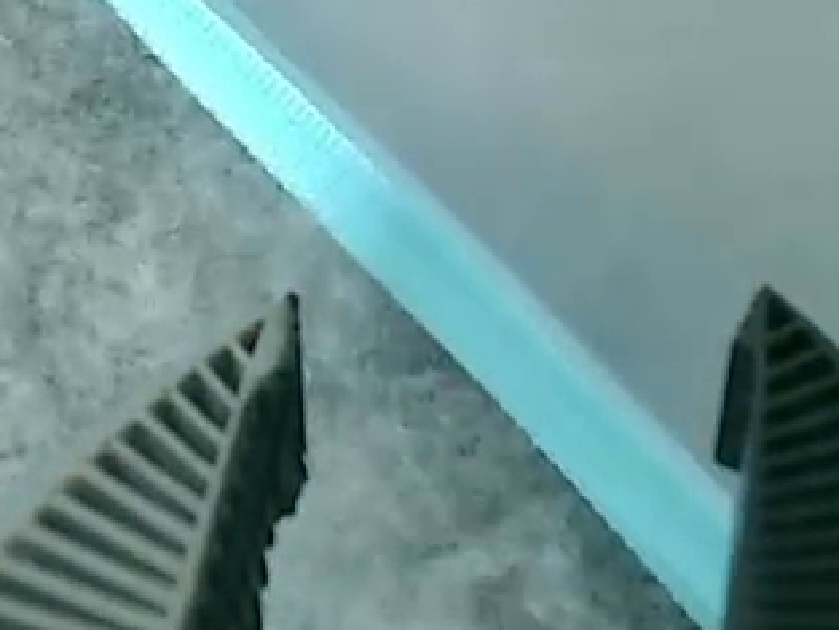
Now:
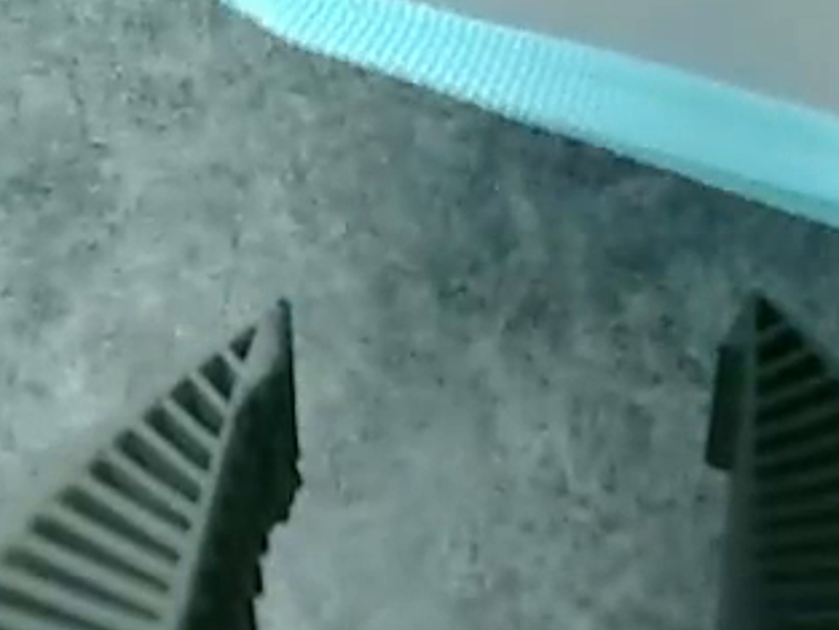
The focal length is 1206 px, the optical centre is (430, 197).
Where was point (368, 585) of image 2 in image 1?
[436, 442]
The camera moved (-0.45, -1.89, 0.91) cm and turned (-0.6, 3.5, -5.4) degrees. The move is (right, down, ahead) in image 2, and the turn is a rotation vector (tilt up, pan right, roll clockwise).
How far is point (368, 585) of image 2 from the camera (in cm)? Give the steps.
In image 1: (436, 442)
Lens distortion: small
Corrected for the turn = (436, 442) rotated by (0.6, -3.5, 5.4) degrees = (340, 425)
Disparity in y = 425 - 585 = -160 px
Pixels from centre = 425 - 197 = 228 px
Depth = (focal length * move down - pixels from centre * move ahead) / disparity = (1206 * (-1.89) - 228 * 0.91) / (-160) = (-2279.34 - 207.48) / (-160) = -2486.82 / (-160) = 15.5 cm
